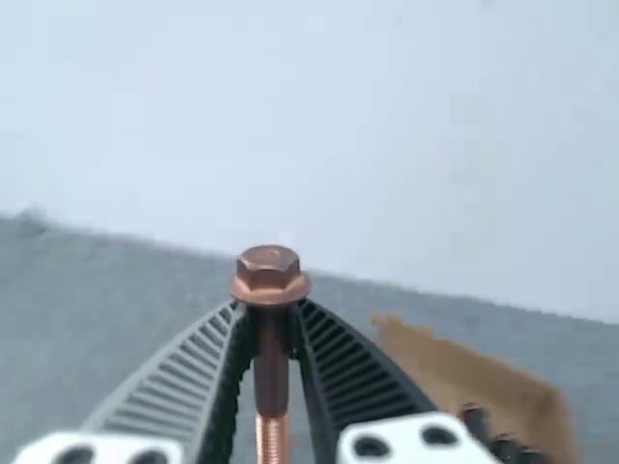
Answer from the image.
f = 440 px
### How far is the point at <163, 209> from me, looking through this camera? In cm, please. Round it.
Around 50cm

### For this image, determine the depth of the point at <135, 275>. In cm, please. Round it.
Around 40cm

### Tell me the distance from the viewpoint to the point at <481, 116>. In cm, please. Round it.
Around 46cm

### I'm wondering how far the point at <204, 120> is from the point at <173, 70>. In cm, please. Round it.
Around 6cm

